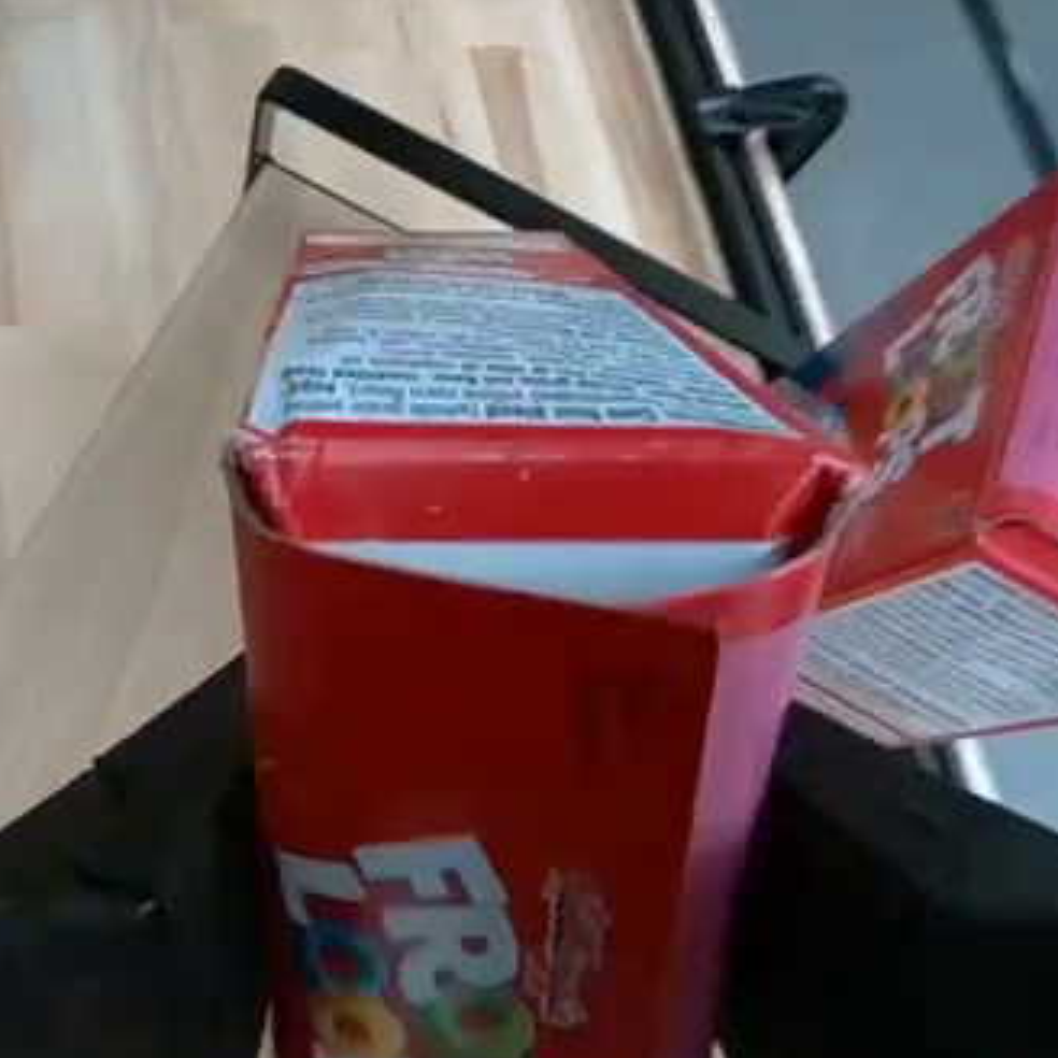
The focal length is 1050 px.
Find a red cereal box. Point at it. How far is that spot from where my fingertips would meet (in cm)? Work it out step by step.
Where the fingertips would meet: at (479, 675), depth ≈ 10.9 cm
Red cereal box: at (1049, 385), depth ≈ 14.5 cm
Forward = object depth - fingertip depth = 14.5 - 10.9 = 3.6 cm
Right of the fingertips ≈ 8.3 cm
Down from the fingertips ≈ -3.4 cm
Straight-line distance = √(forward² + right² + down²) = √(3.6² + 8.3² + (-3.4)²) = 9.7 cm
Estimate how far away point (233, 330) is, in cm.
25.7
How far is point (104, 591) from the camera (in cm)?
23.1
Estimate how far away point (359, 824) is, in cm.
7.1
